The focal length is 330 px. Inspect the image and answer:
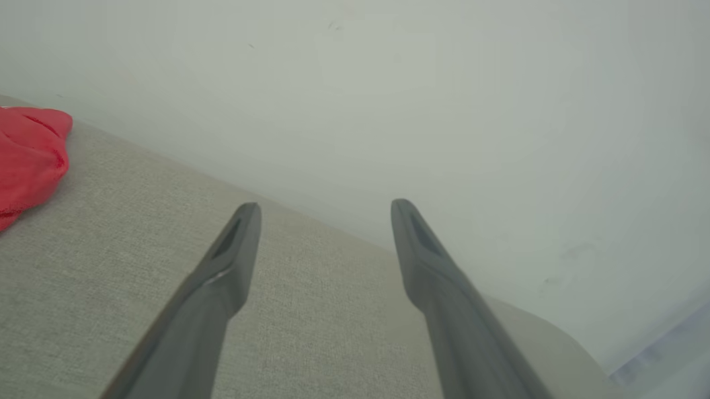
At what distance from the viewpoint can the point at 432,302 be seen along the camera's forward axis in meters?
0.076

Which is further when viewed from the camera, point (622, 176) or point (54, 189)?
point (622, 176)

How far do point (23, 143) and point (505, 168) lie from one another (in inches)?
28.40

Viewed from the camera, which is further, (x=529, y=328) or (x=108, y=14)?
(x=529, y=328)

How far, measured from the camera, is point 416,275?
3.21 inches

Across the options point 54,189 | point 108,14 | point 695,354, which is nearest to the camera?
point 54,189

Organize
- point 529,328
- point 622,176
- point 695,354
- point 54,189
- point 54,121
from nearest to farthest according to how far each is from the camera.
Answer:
point 54,189 < point 54,121 < point 529,328 < point 622,176 < point 695,354

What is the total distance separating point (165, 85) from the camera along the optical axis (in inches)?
20.85

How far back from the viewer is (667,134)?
68.7cm

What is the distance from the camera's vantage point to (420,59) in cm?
56.0

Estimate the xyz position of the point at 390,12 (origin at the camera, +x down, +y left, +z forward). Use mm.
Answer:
(-302, -57, 521)

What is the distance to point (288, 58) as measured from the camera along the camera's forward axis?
1.751 ft

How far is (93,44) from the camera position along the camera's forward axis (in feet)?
1.604

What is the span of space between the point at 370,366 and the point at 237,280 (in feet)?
0.881

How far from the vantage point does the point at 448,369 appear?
0.067 meters

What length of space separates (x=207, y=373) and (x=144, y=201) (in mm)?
321

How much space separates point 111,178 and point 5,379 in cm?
21.7

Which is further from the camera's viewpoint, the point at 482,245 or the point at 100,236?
the point at 482,245

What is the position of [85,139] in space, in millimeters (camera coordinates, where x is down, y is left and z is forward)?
(-72, 323, 372)

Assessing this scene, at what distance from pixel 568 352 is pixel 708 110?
1.941 ft

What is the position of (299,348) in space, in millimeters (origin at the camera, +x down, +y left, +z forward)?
(127, 47, 282)

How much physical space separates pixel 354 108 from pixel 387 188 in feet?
0.576

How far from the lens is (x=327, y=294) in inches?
14.06
